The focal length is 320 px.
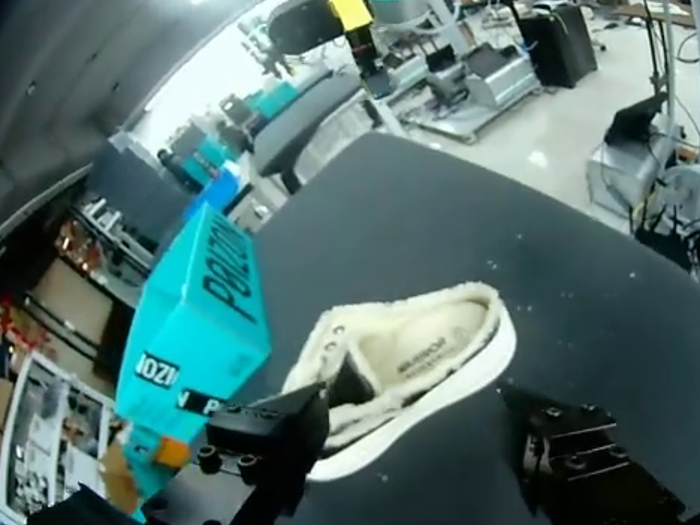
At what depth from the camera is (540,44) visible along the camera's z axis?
4.476 feet

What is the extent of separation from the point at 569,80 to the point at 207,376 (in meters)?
2.288

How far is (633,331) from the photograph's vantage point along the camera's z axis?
0.548 feet

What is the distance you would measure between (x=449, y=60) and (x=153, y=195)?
2.132 meters

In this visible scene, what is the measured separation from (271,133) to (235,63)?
10.525 feet

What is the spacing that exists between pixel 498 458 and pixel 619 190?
97.2 cm

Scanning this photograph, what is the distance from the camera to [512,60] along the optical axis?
4.874ft

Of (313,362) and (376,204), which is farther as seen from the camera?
(376,204)

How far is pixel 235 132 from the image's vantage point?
432.3cm

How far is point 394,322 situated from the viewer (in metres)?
0.260

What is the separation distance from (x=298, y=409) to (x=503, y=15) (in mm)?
4148

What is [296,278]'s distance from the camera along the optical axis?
1.697ft

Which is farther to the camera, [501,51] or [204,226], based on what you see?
[501,51]

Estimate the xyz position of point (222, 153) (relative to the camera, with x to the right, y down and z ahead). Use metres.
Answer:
(-0.790, -0.648, 1.721)

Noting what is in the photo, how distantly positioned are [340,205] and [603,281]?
0.453 metres

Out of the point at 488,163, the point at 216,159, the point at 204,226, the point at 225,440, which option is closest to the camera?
the point at 225,440

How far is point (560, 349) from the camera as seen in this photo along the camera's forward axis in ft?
0.673

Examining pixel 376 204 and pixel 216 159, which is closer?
pixel 376 204

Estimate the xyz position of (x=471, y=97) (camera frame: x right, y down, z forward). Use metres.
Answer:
(0.752, -1.100, 1.770)

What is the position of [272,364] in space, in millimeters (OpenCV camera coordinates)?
(-114, 142, 429)

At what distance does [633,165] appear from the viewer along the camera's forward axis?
62.8 cm

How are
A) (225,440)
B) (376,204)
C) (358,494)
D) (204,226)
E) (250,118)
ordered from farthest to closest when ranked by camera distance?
1. (250,118)
2. (204,226)
3. (376,204)
4. (358,494)
5. (225,440)

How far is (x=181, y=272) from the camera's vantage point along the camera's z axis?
0.719 meters
